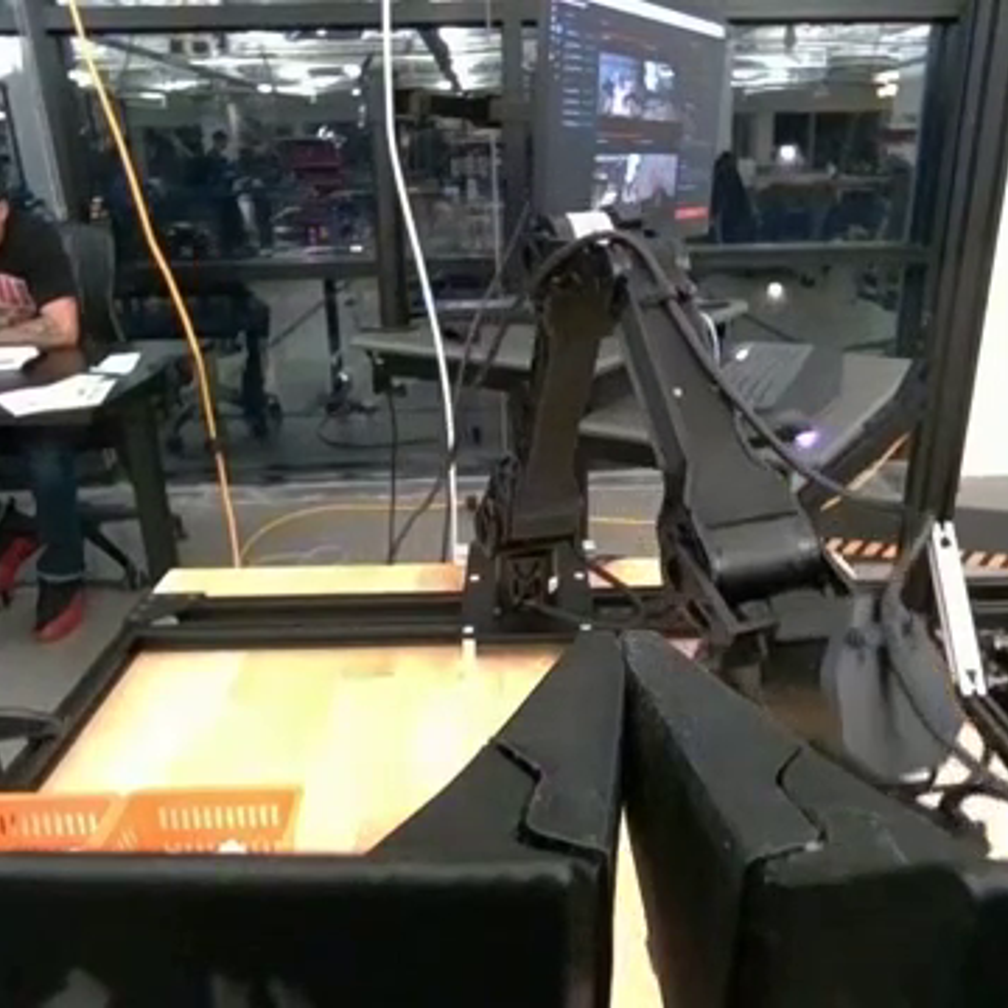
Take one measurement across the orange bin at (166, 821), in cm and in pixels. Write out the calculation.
True size: about 11.1 cm
Edge pixels: (113, 820), (295, 820)
Size in pixels = 295 - 113 = 182 px
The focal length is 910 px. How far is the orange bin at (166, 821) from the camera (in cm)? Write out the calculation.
Distance from the camera = focal length * true size / size in pixels = 910 * 11.1 / 182 = 55.5 cm
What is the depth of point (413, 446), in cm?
343.8
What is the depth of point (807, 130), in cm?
318.2
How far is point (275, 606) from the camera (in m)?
0.875
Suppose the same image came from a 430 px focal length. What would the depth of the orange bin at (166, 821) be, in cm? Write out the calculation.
Distance from the camera = focal length * true size / size in pixels = 430 * 11.1 / 182 = 26.2 cm
